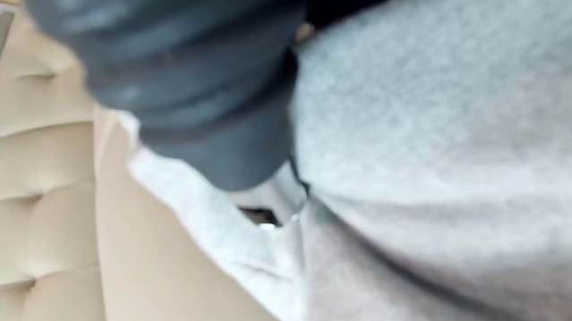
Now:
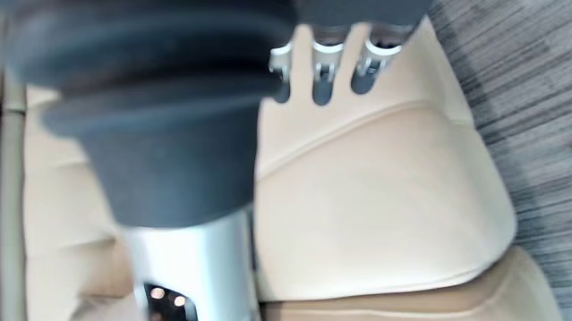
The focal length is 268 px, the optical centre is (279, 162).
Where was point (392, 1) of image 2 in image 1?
moved
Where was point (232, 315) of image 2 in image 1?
moved
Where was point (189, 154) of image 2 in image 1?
moved
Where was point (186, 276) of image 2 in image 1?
moved
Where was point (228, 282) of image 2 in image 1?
moved
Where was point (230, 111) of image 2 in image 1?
on the gripper
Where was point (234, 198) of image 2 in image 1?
on the gripper
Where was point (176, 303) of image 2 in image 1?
moved
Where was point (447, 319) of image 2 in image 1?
out of view
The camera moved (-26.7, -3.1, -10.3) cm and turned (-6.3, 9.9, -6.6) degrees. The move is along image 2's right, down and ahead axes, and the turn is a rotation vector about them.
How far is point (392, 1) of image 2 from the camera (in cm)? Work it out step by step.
Match in image 1: it moved, so can't triangulate
Estimated depth ≈ 7.5 cm
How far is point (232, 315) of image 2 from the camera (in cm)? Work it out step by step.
Match in image 1: it moved, so can't triangulate
Estimated depth ≈ 7.4 cm
